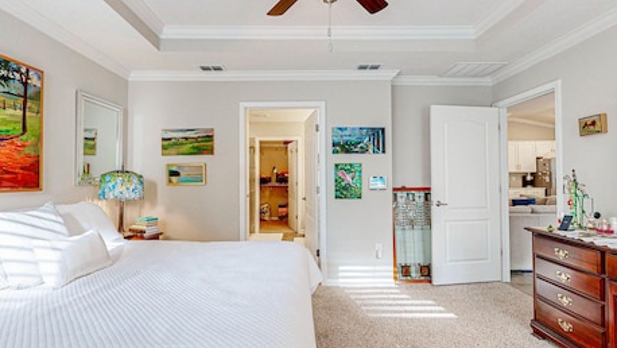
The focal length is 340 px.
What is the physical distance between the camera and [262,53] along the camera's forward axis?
321 cm

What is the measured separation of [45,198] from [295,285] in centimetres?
211

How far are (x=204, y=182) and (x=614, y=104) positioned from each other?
375 cm

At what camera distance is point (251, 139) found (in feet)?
22.8

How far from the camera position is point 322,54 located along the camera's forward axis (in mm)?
3255

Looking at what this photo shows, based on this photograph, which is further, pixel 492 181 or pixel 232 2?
pixel 492 181

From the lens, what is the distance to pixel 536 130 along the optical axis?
7.51m

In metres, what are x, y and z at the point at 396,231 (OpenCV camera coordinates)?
(1.05, 0.69, 4.12)

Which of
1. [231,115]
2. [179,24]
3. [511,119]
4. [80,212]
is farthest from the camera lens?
[511,119]

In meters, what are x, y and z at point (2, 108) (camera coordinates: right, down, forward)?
(-1.99, -0.43, 2.10)

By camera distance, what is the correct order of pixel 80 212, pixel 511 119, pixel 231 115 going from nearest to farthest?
pixel 80 212
pixel 231 115
pixel 511 119

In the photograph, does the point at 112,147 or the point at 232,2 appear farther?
the point at 112,147

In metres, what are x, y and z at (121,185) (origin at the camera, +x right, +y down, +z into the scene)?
(-1.68, 0.10, 2.96)

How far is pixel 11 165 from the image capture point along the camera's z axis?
216cm

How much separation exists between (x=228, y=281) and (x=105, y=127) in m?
2.54

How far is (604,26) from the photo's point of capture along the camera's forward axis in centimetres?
261

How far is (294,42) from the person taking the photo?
313 cm

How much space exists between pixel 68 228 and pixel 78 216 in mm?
244

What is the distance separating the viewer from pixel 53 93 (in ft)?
8.36

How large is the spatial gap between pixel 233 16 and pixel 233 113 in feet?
3.97

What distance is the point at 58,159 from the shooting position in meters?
2.61

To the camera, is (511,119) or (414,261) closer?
(414,261)

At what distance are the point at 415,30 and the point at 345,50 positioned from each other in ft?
2.19
